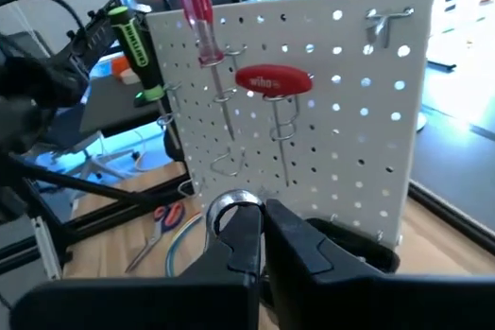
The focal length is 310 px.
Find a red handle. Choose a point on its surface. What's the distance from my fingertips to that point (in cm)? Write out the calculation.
Where the fingertips would meet: pixel (263, 212), depth ≈ 10.9 cm
Red handle: pixel (272, 79), depth ≈ 25.7 cm
Ahead = object depth - fingertip depth = 25.7 - 10.9 = 14.8 cm
Right of the fingertips ≈ 2.2 cm
Down from the fingertips ≈ -8.7 cm
Straight-line distance = √(ahead² + right² + down²) = √(14.8² + 2.2² + (-8.7)²) = 17.3 cm
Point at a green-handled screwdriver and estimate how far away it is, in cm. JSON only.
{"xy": [126, 26], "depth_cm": 34.8}
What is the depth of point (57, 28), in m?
2.29
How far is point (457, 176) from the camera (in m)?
1.73
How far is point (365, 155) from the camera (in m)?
0.27
